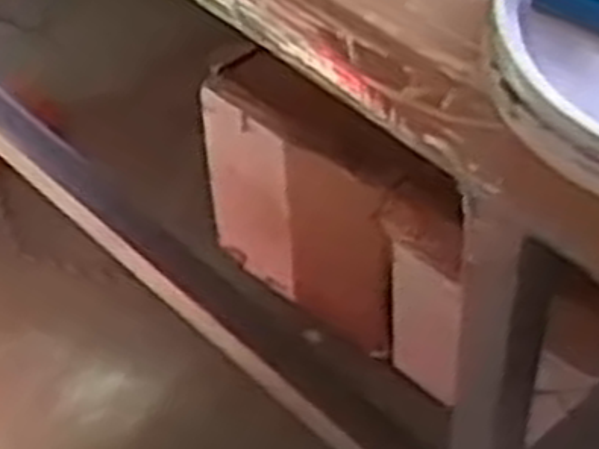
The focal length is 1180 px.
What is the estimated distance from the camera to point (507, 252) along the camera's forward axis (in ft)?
3.187

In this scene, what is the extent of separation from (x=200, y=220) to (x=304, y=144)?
0.704 metres

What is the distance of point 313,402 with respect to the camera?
4.254ft

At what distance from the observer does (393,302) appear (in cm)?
151.3

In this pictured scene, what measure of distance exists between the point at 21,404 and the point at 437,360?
0.590 metres

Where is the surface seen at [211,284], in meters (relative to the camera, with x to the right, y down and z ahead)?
(-0.107, 0.074, 1.448)

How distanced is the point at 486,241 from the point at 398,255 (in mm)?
404

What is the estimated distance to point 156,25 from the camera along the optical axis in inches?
71.89

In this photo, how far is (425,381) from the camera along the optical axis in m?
1.596

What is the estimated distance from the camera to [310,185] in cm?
153.1

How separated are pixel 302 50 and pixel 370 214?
58.7 centimetres

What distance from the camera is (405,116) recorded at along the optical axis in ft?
2.719

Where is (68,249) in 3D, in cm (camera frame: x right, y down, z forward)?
(-34.1, 3.8, 177.7)

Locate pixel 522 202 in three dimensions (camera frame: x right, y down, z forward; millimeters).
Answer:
(147, -15, 770)

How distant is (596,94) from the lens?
0.696 metres

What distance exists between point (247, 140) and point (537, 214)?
35.71 inches

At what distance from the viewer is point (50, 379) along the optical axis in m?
1.813
